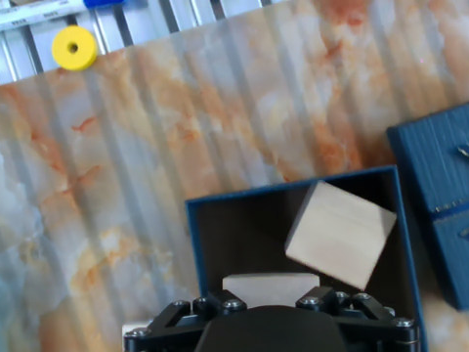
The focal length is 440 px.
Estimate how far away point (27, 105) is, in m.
0.374
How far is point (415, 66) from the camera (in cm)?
36.4
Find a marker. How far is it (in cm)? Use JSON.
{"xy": [13, 18], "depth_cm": 35.8}
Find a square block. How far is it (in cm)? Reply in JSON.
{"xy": [343, 225], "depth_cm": 30.9}
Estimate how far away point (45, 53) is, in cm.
37.4
